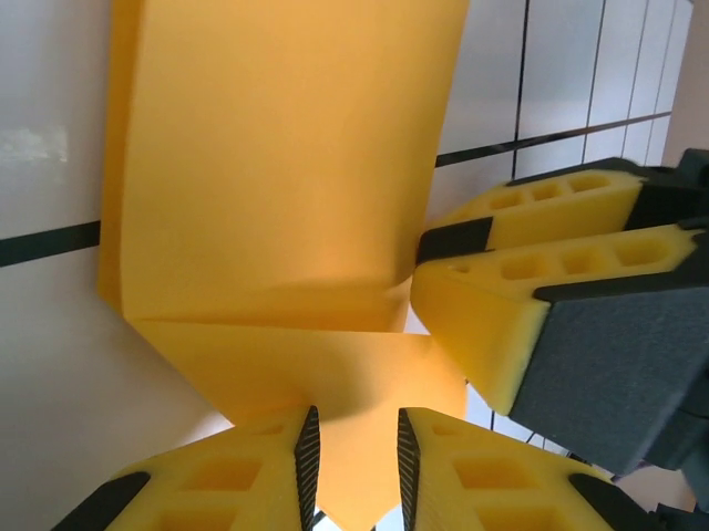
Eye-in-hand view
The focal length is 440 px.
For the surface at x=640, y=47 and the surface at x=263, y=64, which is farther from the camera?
surface at x=640, y=47
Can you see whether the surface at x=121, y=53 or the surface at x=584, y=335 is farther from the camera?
surface at x=584, y=335
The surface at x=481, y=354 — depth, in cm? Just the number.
10.5
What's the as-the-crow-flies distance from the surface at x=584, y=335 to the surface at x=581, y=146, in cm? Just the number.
20.0
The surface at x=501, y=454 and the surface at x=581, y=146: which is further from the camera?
surface at x=581, y=146
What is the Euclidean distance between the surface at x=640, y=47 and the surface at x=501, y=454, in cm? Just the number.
34.8
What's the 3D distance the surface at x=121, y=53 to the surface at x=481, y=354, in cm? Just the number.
9.4
